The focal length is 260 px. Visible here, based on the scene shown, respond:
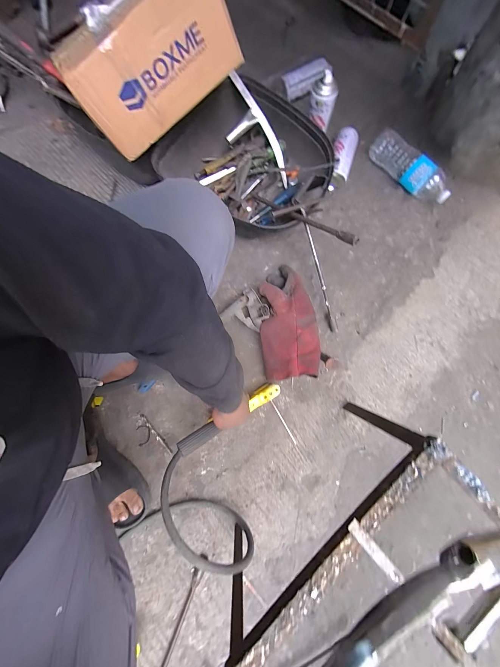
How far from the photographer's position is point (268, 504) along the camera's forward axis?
57.8 cm

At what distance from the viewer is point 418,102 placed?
0.835 metres

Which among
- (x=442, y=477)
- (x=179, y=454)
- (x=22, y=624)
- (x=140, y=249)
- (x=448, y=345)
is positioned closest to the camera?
(x=140, y=249)

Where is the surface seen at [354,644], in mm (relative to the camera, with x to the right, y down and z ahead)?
(78, 233, 193)

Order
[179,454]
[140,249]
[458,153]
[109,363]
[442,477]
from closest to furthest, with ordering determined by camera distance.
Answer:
[140,249], [109,363], [179,454], [442,477], [458,153]

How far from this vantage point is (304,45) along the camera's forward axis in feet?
3.174

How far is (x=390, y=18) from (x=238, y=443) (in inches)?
50.06

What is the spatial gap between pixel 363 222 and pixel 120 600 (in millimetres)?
898

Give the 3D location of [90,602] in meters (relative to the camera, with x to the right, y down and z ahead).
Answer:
(-0.172, 0.289, 0.278)

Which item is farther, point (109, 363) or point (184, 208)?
point (109, 363)

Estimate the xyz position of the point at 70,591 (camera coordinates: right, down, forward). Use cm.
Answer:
(-19.0, 27.3, 27.4)

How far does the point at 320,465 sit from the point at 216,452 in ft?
0.792

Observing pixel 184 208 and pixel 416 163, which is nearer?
pixel 184 208

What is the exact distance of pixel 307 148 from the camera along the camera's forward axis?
71.2cm

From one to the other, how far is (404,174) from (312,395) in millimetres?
670

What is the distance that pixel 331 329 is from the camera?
67.1 centimetres

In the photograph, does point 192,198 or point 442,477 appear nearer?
point 192,198

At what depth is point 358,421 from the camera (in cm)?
61.3

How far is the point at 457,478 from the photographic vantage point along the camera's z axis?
12.71 inches

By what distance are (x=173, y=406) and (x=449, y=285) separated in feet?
2.540

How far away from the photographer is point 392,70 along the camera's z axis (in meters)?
0.835

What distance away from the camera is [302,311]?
1.922ft

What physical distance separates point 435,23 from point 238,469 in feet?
4.114
